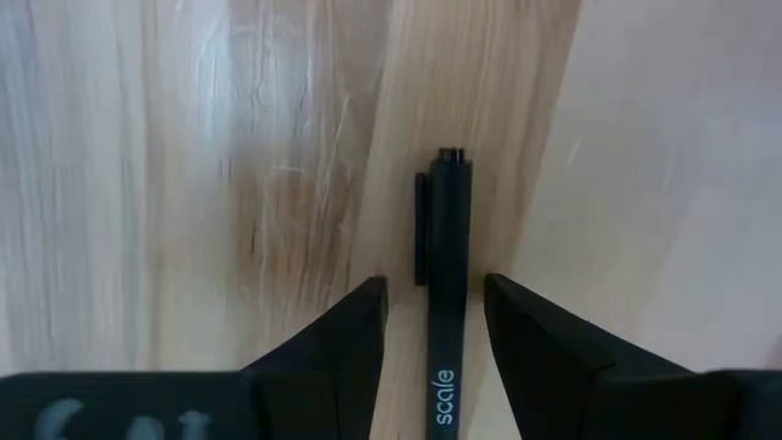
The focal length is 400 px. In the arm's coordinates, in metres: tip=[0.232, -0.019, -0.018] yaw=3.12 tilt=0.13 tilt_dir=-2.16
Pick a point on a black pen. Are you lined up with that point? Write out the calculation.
Black pen: pixel (446, 281)
Spot straight below the gripper: (431, 293)
Gap right in the picture ≈ 0.003 m
Gap up in the picture ≈ 0.006 m
Picture right, in the arm's axes = (cos(yaw), sin(yaw)) = (cos(3.12), sin(3.12)) = (-1.000, 0.022)
Picture up, in the arm's axes = (-sin(yaw), cos(yaw)) = (-0.022, -1.000)
Move = gap right × picture right + gap up × picture up = 0.003 × (-1.000, 0.022) + 0.006 × (-0.022, -1.000) = (-0.003, -0.006) m
Goal = tip + move = (0.232, -0.019) + (-0.003, -0.006) = (0.229, -0.025) m
Distance to move = √((-0.003)² + (-0.006)²) = 0.007 m
Lined up (within 0.02 m)? 0.007 < 0.02, so yes
